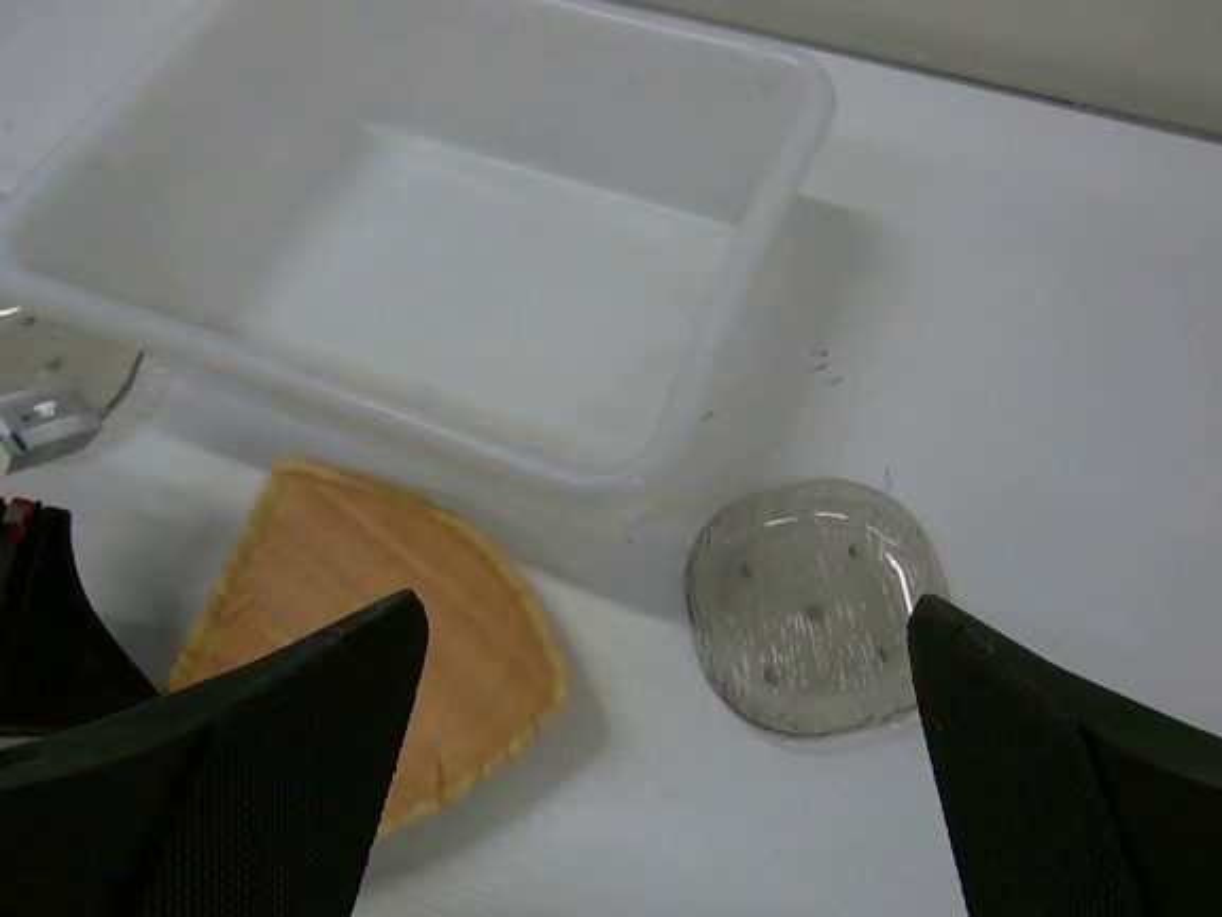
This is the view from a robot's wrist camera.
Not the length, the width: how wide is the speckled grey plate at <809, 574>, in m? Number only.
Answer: 0.145
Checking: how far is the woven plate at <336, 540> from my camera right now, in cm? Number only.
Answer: 47.3
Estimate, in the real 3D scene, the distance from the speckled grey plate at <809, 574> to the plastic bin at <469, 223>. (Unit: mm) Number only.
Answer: 346
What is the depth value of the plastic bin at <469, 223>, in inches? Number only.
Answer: 23.2
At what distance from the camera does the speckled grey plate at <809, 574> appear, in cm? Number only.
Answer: 48.1
